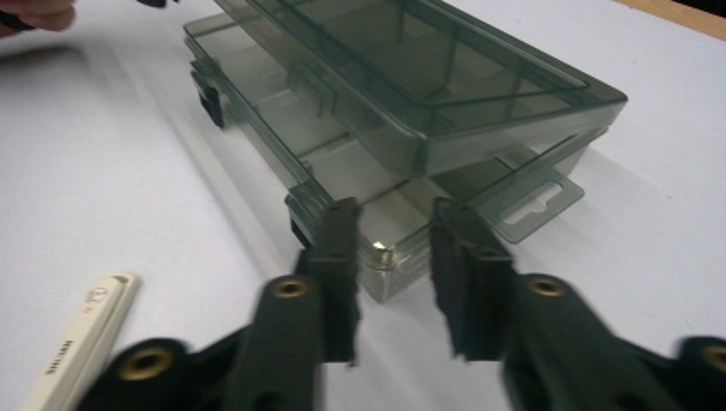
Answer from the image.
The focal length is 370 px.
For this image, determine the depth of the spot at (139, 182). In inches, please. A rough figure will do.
roughly 8 in
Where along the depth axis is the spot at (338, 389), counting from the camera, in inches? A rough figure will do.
roughly 5 in
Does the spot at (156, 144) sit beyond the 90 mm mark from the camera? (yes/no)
yes
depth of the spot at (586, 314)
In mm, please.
roughly 62 mm
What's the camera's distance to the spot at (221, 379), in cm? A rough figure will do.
roughly 6 cm
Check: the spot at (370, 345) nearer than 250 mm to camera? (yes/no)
yes
